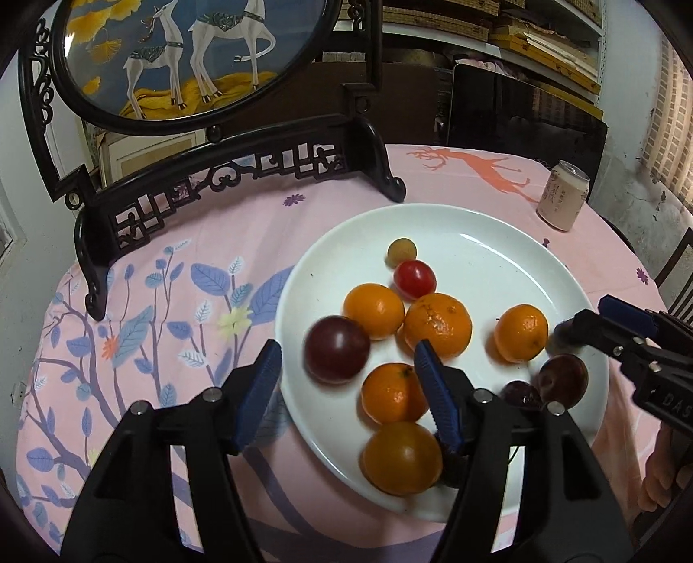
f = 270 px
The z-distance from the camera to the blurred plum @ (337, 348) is one hundred thirty-four millimetres.
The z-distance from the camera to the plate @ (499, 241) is two hundred thirty millimetres.
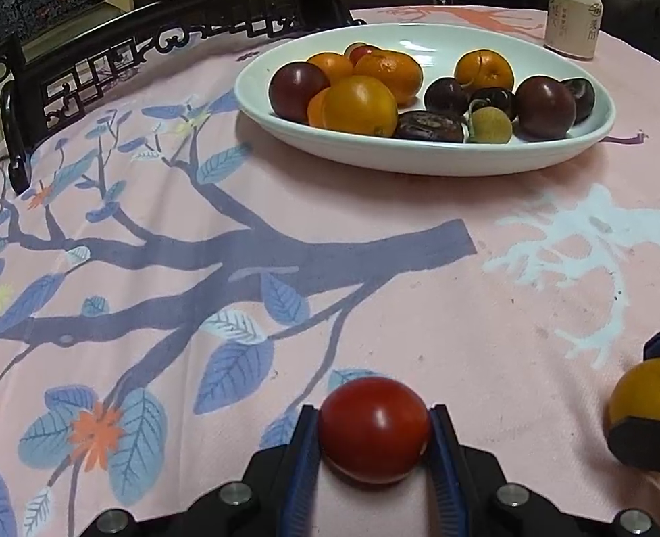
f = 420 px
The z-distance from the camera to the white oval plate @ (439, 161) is one hundred seventy-five millimetres.
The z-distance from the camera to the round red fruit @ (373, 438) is ninety-seven millimetres.
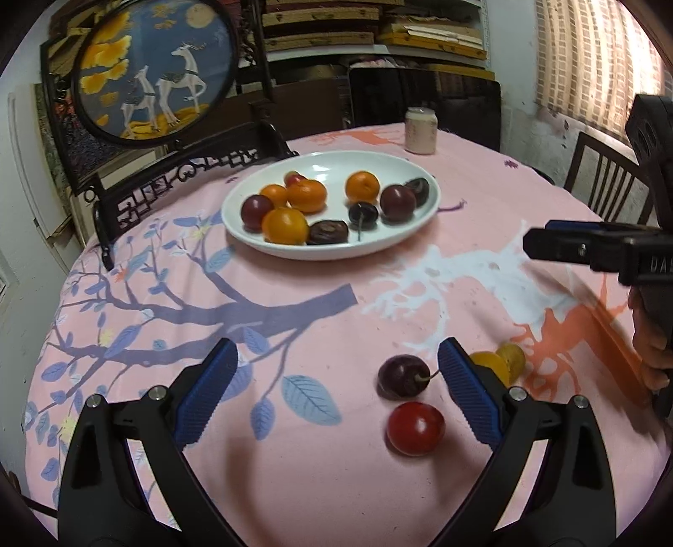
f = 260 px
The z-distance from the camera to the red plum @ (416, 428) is one hundred seven millimetres.
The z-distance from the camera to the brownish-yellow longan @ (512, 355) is one hundred thirty millimetres.
